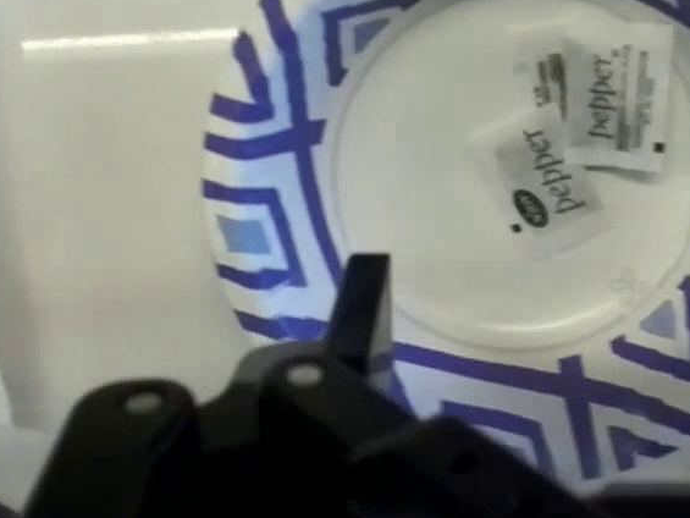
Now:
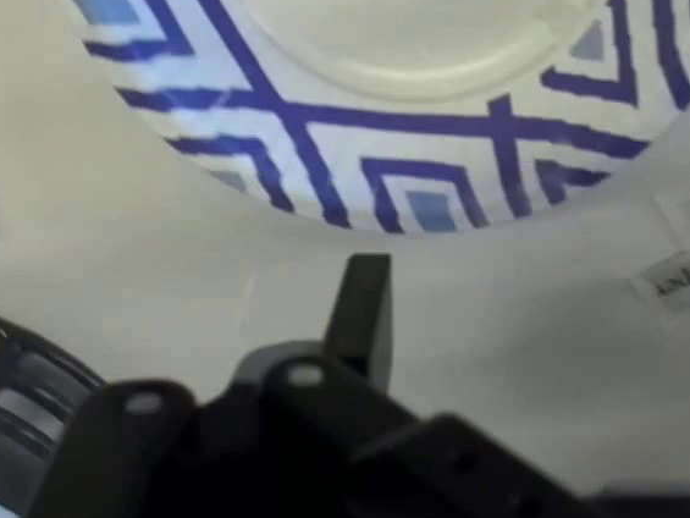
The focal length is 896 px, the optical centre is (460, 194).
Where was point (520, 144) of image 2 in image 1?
[594, 408]
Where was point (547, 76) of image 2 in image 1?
[617, 344]
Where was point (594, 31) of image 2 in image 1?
[665, 309]
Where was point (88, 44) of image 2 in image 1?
[220, 267]
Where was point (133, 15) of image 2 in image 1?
[266, 245]
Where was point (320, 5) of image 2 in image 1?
[418, 252]
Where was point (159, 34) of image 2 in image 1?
[283, 265]
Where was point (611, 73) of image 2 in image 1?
[683, 353]
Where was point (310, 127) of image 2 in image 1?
[397, 365]
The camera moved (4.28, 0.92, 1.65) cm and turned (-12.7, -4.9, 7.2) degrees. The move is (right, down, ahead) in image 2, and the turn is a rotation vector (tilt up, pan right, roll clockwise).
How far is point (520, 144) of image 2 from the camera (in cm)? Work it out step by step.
In image 1: (594, 408)
Lens distortion: small
Without the rotation = (594, 408) rotated by (12.7, 4.9, -7.2) degrees = (683, 185)
Shift in x = 683 - 520 = 163 px
Pixels from centre = 683 - 460 = 223 px
Depth = (focal length × move right - pixels from centre × move ahead) / shift = (896 × 4.28 - 223 × 1.65) / 163 = (3834.88 - 367.95) / 163 = 3466.93 / 163 = 21.3 cm
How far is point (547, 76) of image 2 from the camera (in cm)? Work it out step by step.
In image 1: (617, 344)
Lens distortion: small
Without the rotation = (617, 344) rotated by (12.7, 4.9, -7.2) degrees = (701, 119)
Shift in x = 701 - 547 = 154 px
Pixels from centre = 701 - 460 = 241 px
Depth = (focal length × move right - pixels from centre × move ahead) / shift = (896 × 4.28 - 241 × 1.65) / 154 = (3834.88 - 397.65) / 154 = 3437.23 / 154 = 22.3 cm
